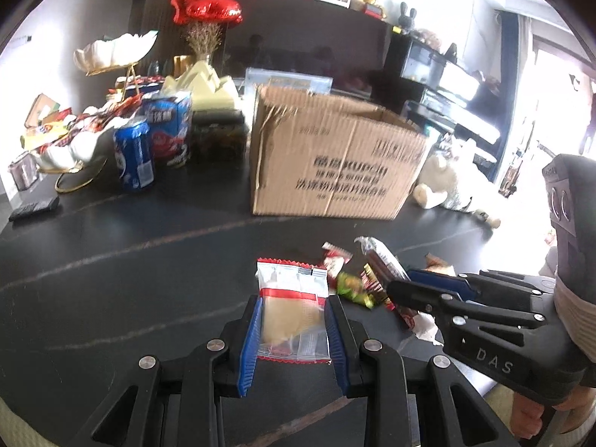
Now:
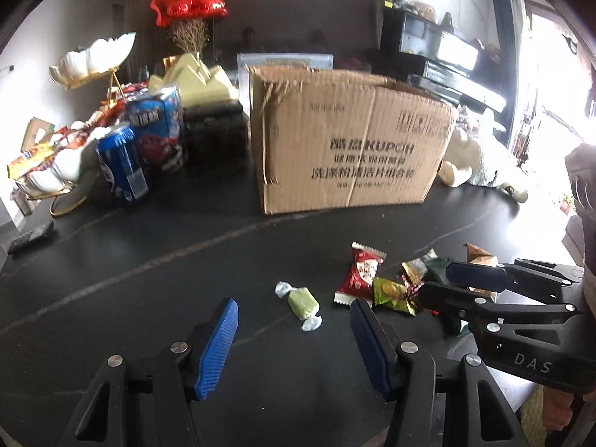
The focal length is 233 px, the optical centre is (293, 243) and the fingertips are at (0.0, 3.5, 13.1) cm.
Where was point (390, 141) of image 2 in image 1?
[366, 163]
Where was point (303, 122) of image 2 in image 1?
[293, 141]
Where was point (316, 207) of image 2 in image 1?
[297, 212]
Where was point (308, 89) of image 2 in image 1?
[301, 115]
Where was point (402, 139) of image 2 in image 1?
[377, 163]
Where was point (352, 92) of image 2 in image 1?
[337, 120]
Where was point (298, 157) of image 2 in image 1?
[286, 169]
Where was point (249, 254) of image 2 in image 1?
[237, 244]
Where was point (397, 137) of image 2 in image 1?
[372, 160]
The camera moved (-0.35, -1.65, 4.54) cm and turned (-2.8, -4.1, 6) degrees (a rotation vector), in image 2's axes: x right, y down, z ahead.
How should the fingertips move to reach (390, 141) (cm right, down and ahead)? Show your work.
Same point in image 1: (366, 163)
Lens distortion: too large to triangulate
Depth by eye ≈ 21.3 cm
Right of the camera ≈ 10.2 cm
Down from the camera ≈ -10.7 cm
Offset = (right, down, depth) − fingertips = (10.2, -10.7, 21.3) − (0.0, 3.5, 13.1) = (10.2, -14.2, 8.2) cm
Between the fingers? no
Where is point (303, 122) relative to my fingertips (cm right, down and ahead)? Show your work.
Same point in image 1: (293, 141)
Lens distortion: too large to triangulate
Depth by eye ≈ 18.5 cm
Right of the camera ≈ 0.9 cm
Down from the camera ≈ -10.6 cm
Offset = (right, down, depth) − fingertips = (0.9, -10.6, 18.5) − (0.0, 3.5, 13.1) = (0.9, -14.1, 5.4) cm
Between the fingers? no
